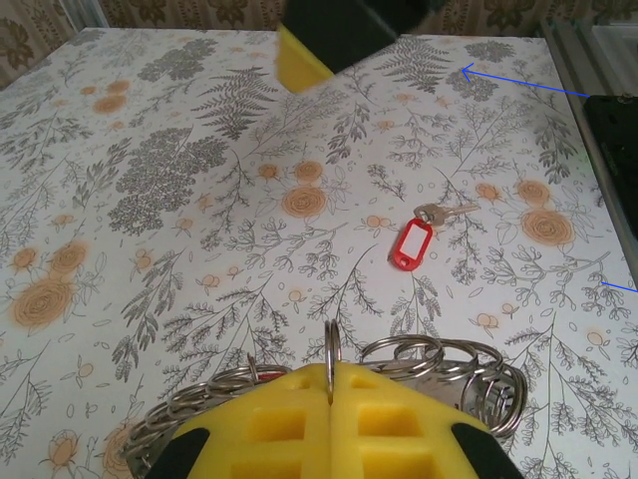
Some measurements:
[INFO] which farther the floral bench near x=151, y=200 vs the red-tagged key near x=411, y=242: floral bench
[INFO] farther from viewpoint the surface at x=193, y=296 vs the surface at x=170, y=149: surface at x=170, y=149
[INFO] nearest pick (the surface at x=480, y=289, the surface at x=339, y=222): surface at x=480, y=289
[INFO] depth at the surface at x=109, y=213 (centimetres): 35.3
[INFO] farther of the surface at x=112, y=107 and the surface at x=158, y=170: surface at x=112, y=107
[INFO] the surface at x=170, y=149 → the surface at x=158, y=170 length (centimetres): 3.4
